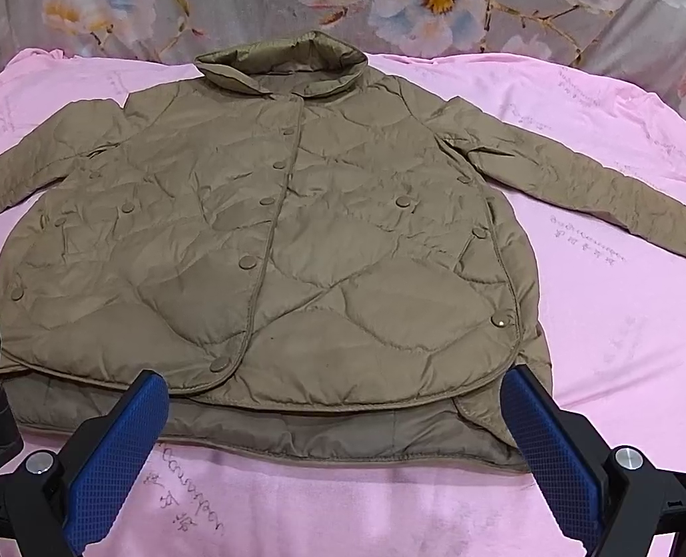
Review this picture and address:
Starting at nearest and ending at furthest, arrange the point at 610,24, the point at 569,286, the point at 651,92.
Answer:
the point at 569,286 < the point at 610,24 < the point at 651,92

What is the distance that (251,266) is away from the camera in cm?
32.3

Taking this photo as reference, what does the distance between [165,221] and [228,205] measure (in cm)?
6.4

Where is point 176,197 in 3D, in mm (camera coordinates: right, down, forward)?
(-170, -81, 389)

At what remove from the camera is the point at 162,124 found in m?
0.500

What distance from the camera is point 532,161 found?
46.9cm

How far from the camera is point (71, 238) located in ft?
1.114

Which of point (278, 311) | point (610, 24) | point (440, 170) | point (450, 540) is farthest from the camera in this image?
point (610, 24)

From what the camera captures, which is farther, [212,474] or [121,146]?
[121,146]

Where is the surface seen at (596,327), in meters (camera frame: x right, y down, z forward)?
(0.220, 0.045, 0.308)

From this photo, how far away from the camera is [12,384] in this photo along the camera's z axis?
0.236 meters

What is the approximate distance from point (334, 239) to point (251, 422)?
16.8 cm

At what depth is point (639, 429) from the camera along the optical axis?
0.240 m

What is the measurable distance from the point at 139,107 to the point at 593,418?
66.7 cm

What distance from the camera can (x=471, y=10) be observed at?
0.610m

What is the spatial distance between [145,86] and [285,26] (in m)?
0.276

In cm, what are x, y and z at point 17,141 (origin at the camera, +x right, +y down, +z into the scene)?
(-50.5, -20.6, 46.4)

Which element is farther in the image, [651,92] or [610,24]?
[651,92]

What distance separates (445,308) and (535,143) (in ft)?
1.104

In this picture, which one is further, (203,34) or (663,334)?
(203,34)

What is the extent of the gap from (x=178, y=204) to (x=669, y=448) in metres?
0.492

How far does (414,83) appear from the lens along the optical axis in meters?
0.596

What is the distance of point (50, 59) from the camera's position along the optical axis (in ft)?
1.938
